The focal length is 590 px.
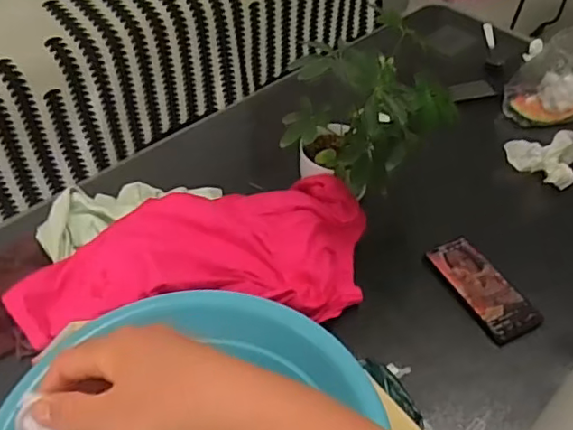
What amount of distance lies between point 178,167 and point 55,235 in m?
0.310

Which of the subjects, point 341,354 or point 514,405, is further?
point 514,405

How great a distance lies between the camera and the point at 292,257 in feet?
2.467

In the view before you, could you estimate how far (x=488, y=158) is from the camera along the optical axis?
94.3 centimetres

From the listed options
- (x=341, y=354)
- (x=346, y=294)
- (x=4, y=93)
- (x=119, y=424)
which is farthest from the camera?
(x=4, y=93)

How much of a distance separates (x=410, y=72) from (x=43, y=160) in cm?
83.2

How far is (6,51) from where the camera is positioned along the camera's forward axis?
1229mm

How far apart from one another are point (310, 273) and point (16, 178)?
0.865 meters

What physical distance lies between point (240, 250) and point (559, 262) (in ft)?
1.660

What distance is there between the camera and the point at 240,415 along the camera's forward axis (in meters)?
0.265

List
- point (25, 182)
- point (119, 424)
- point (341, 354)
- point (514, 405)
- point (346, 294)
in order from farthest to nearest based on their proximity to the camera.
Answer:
point (25, 182), point (346, 294), point (514, 405), point (341, 354), point (119, 424)

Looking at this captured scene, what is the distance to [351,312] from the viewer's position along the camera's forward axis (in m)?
0.763

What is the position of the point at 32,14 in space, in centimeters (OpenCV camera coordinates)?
(-54.8, -43.4, 129.4)

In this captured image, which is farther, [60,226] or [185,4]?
[185,4]

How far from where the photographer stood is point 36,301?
711 mm

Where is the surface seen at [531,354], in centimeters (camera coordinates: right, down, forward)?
(30.1, 17.2, 72.1)

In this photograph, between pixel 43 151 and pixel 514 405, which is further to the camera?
pixel 43 151

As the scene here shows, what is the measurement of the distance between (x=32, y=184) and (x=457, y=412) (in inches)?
42.24

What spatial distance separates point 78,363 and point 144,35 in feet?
3.949

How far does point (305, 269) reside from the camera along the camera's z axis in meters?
0.745

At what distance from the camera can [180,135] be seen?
1.023 meters

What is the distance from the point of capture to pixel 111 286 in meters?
0.705

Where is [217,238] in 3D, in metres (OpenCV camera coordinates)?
(-0.085, 0.028, 0.730)
